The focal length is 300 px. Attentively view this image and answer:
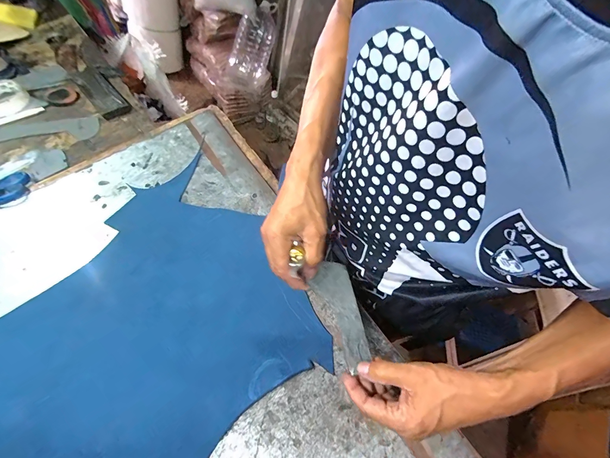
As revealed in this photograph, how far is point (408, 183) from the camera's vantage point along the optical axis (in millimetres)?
262

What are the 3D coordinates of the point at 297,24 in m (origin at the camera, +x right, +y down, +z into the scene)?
(-0.042, -1.076, 1.597)

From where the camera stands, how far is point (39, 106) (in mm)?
590

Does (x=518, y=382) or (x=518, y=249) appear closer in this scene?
(x=518, y=249)

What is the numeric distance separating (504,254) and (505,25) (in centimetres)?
15.3

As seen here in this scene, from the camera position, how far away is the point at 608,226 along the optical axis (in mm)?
170

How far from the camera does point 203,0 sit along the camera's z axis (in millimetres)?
1594

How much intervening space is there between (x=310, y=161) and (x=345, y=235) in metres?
0.119

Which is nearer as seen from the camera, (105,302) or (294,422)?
(294,422)

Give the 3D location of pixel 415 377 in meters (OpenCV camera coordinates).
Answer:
(0.105, 0.141, 0.289)

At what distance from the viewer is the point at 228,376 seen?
366mm

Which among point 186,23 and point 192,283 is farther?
point 186,23

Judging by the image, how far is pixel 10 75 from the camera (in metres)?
0.658

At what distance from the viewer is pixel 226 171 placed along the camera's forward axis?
1.652 feet

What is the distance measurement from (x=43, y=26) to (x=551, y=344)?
116.8 centimetres

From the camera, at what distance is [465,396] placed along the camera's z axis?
0.269m

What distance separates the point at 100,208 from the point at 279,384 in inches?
14.74

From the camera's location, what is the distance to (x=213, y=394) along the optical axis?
1.167 ft

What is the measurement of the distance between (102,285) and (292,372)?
27.9cm

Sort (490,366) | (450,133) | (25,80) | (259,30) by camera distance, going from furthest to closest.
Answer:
(259,30)
(25,80)
(490,366)
(450,133)

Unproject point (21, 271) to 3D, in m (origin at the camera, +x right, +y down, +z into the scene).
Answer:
(-0.392, 0.058, 0.419)

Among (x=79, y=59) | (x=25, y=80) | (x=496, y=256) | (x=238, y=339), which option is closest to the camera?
(x=496, y=256)

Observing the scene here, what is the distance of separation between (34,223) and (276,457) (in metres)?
0.473
